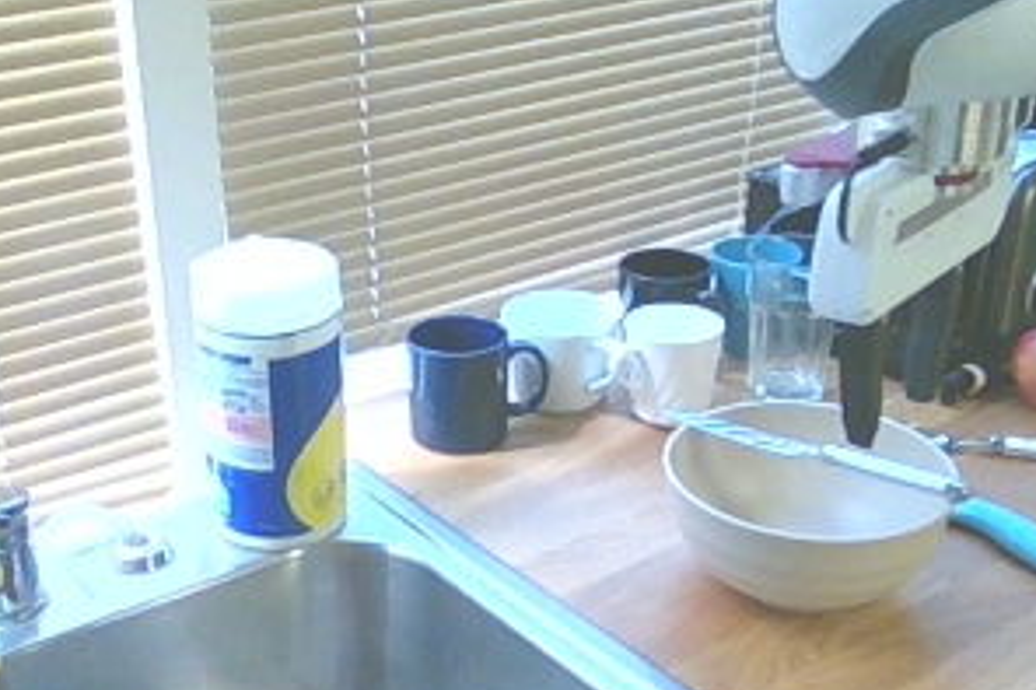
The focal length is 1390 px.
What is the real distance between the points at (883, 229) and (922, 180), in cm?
4.8
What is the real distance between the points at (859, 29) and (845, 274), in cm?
16.6
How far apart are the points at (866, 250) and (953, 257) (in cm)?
12.2
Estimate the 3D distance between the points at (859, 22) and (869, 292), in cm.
17.9
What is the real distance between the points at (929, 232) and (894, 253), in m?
0.045
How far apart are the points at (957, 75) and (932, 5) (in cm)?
7.9
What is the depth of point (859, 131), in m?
0.790
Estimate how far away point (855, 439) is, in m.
0.839
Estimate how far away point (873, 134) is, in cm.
78.0
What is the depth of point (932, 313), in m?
0.872
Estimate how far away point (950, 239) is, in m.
0.821
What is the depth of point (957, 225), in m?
0.824
